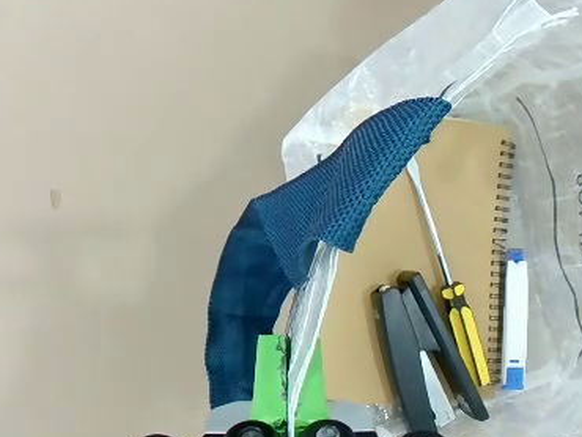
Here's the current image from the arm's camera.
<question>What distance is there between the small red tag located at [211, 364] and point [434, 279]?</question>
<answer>not in frame</answer>
<question>Could you tell me how far apart point [466, 150] and point [209, 10] really are?</question>
<answer>20.8 cm</answer>
<question>Please estimate how far point [62, 157] lies from the black stapler located at [420, 360].</question>
<answer>27.4 cm</answer>
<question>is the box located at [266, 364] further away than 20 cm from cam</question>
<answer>not in view</answer>
<question>From where this photo was taken, how far away is the brown spiral notebook located at [467, 201]?</question>
<answer>37.3 cm</answer>
